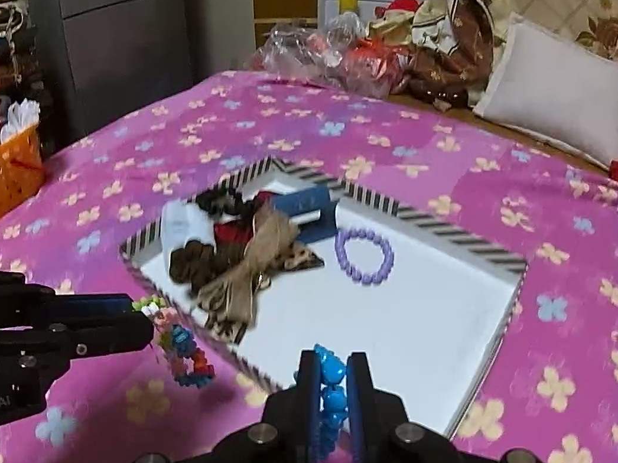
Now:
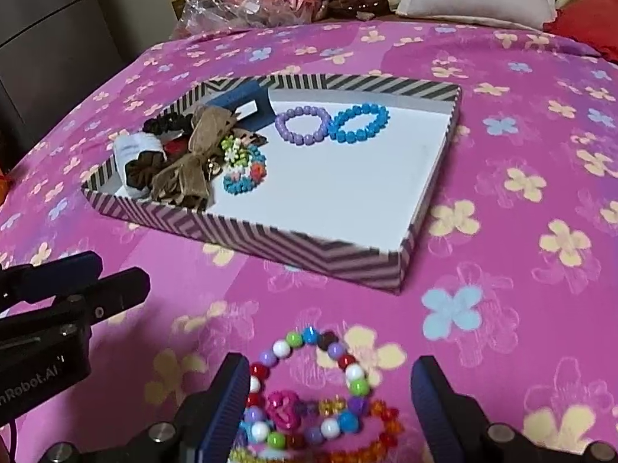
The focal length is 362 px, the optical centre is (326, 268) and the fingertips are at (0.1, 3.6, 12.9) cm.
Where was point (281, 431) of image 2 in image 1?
out of view
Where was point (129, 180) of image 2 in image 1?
[173, 270]
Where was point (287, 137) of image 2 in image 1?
[345, 267]
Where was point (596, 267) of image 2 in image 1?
out of view
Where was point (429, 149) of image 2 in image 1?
[480, 326]
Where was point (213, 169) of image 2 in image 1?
[262, 282]
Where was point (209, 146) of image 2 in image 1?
[264, 259]
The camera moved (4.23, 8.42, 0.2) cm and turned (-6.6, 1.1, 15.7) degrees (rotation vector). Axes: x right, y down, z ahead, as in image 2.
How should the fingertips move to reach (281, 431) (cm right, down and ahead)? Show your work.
In image 1: out of view, so can't triangulate
Estimated depth ≈ 16.8 cm
Right of the camera ≈ -2.3 cm
Down from the camera ≈ 8.2 cm
Offset = (right, down, depth) - fingertips = (-2.3, 8.2, 16.8) - (0.1, 3.6, 12.9) = (-2.4, 4.6, 3.9) cm
Between the fingers? no
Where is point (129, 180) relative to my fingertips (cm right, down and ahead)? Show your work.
In image 1: (173, 270)
Lens distortion: too large to triangulate
Estimated depth ≈ 28.4 cm
Right of the camera ≈ -17.7 cm
Down from the camera ≈ -7.9 cm
Offset = (right, down, depth) - fingertips = (-17.7, -7.9, 28.4) - (0.1, 3.6, 12.9) = (-17.8, -11.5, 15.5) cm
Between the fingers? no
